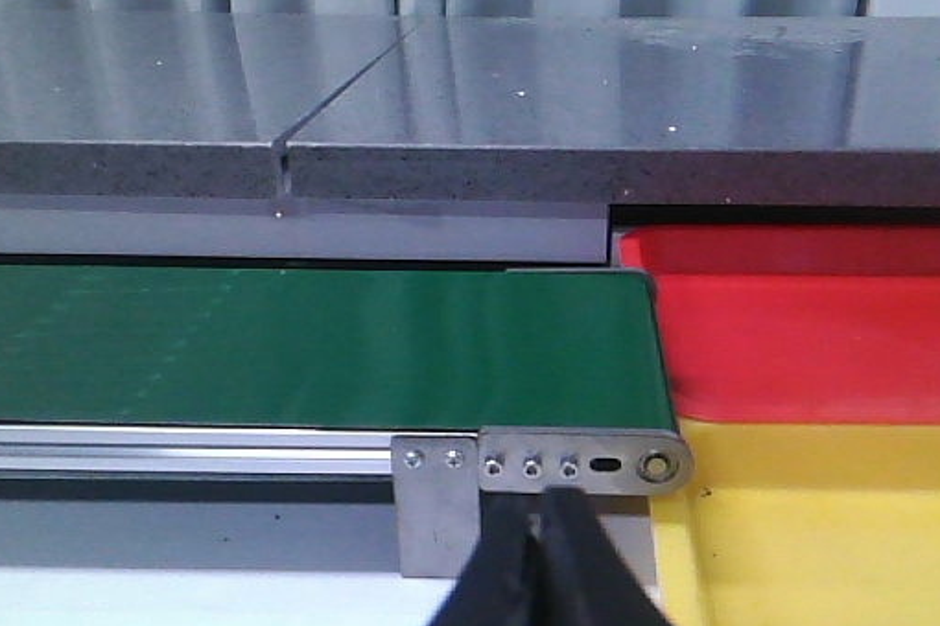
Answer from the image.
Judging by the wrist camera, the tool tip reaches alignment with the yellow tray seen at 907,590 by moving down.
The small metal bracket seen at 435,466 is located 23.4 centimeters from the end effector's fingertips.
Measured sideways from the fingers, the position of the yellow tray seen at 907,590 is 14.3 centimeters right.
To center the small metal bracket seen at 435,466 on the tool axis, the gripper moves 4.1 centimeters left and 10.4 centimeters down.
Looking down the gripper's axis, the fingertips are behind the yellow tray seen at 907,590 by 20.1 centimeters.
